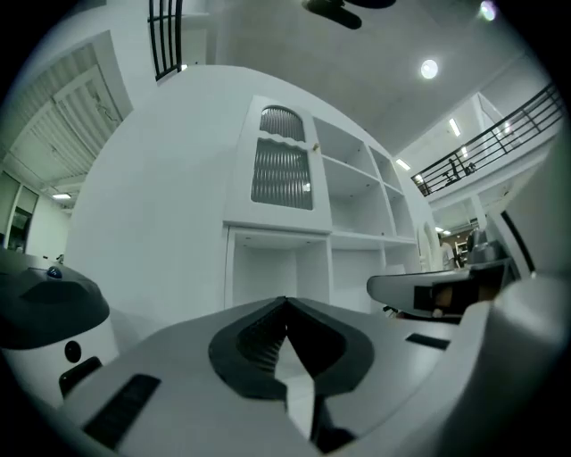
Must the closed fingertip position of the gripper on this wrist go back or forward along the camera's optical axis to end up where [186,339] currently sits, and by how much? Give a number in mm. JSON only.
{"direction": "back", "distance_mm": 63}

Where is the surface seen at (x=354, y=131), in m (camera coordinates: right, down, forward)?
(0.814, -1.156, 1.265)

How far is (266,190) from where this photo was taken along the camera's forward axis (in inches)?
14.03

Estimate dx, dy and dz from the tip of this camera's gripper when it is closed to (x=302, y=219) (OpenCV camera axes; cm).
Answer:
(3.8, -8.4, 24.9)

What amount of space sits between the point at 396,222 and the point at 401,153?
5268 mm

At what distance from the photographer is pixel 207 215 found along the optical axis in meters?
0.551

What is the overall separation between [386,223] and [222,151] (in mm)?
947

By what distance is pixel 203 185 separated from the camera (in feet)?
1.901

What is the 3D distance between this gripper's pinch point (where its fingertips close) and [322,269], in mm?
314

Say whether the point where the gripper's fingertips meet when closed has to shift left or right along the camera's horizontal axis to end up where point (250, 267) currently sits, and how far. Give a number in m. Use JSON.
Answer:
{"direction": "left", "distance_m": 0.151}

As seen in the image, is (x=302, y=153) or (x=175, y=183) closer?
(x=302, y=153)

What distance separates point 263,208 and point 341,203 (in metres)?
0.625

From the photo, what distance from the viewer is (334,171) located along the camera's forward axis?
0.567m

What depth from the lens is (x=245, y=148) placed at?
14.24 inches

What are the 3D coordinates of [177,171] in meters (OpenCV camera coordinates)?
(-0.547, -0.301, 0.552)

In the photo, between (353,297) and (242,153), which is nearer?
(242,153)

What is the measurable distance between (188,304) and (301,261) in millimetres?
502

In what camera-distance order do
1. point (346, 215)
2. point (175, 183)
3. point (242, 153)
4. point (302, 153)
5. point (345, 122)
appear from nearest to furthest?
point (242, 153) < point (302, 153) < point (175, 183) < point (346, 215) < point (345, 122)

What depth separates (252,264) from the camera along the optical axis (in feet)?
1.784

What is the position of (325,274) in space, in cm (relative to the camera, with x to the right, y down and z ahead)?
(12.0, 13.2, 38.3)

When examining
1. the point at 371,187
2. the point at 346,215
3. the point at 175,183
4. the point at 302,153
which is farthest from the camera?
the point at 346,215

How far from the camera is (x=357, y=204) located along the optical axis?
2.475 ft

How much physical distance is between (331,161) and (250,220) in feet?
1.398

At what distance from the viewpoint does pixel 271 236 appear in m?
0.349

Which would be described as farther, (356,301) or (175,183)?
(356,301)

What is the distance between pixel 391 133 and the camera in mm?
3299

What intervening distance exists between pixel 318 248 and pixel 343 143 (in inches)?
28.63
